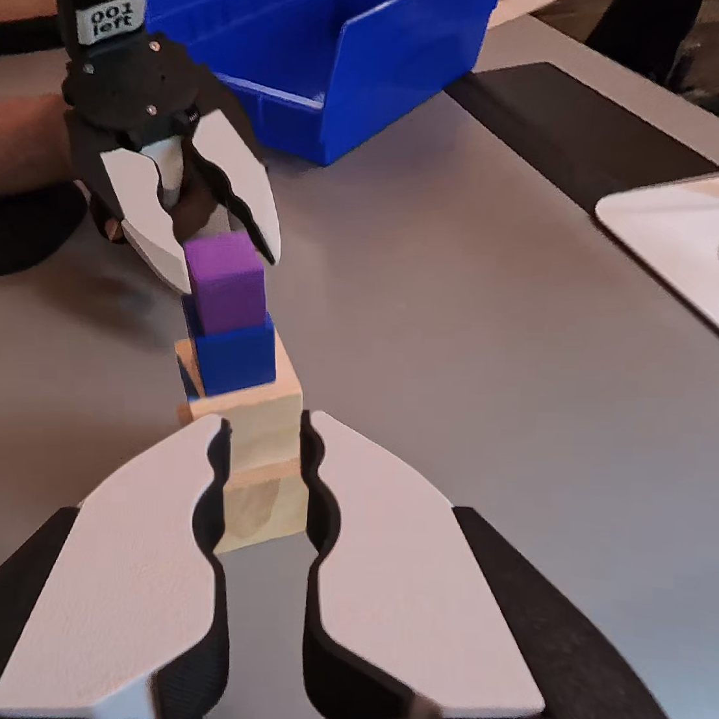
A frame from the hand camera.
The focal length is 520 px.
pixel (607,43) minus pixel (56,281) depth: 208 cm.
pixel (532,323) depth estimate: 36 cm.
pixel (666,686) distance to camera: 20 cm.
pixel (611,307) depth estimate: 37 cm.
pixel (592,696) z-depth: 6 cm.
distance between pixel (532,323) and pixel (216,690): 32 cm.
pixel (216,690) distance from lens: 7 cm.
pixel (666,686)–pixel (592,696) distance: 19 cm.
